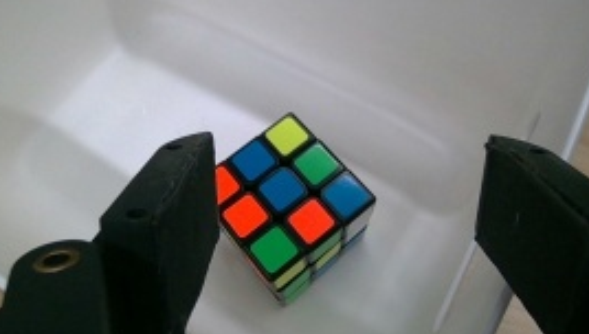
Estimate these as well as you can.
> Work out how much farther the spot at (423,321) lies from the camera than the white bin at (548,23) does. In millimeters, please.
53 millimetres
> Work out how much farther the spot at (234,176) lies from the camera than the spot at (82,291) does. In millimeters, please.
148 millimetres
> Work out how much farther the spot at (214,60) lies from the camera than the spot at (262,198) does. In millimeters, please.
104 millimetres
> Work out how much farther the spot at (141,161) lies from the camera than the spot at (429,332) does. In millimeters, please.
52 millimetres
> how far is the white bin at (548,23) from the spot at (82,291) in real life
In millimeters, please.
189 millimetres
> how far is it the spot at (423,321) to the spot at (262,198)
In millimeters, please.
103 millimetres
